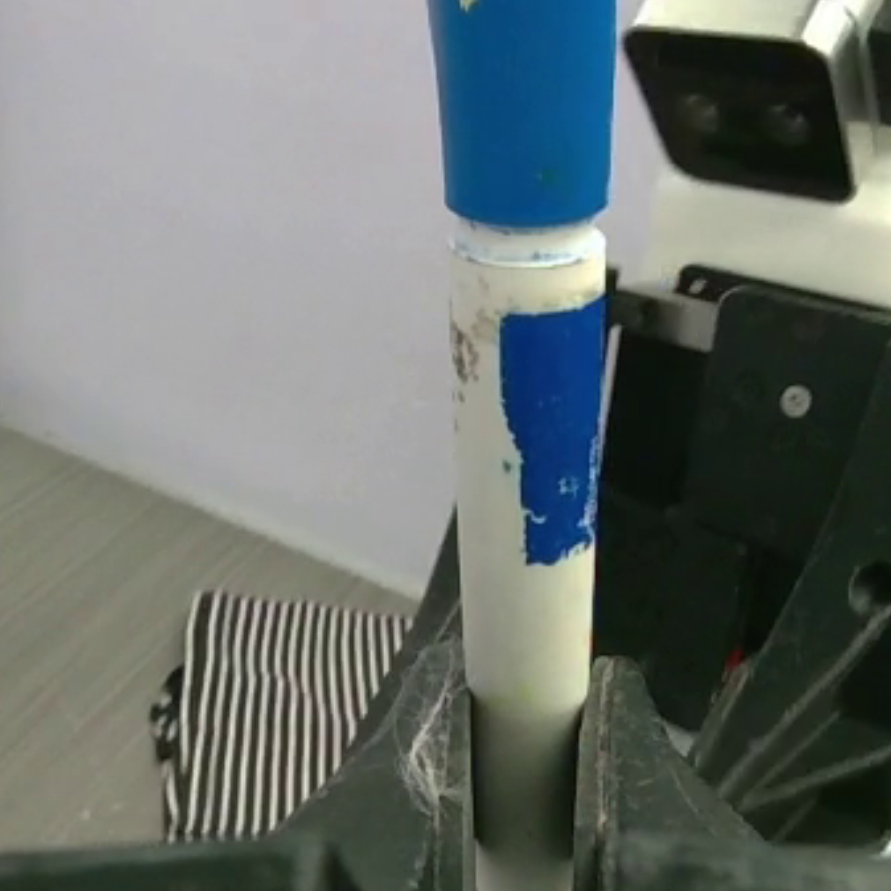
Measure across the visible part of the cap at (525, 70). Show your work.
Real size ~ 1.4 cm
Edges: (437, 70), (614, 70)
Size in the image = 614 - 437 = 177 px
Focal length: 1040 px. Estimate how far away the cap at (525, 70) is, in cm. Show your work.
Depth = focal length * real size / size in the image = 1040 * 1.4 / 177 = 8.2 cm
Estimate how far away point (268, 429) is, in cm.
86.1
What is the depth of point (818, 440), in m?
0.20
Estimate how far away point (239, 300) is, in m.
0.81
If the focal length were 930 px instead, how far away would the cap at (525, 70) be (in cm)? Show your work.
Depth = focal length * real size / size in the image = 930 * 1.4 / 177 = 7.4 cm
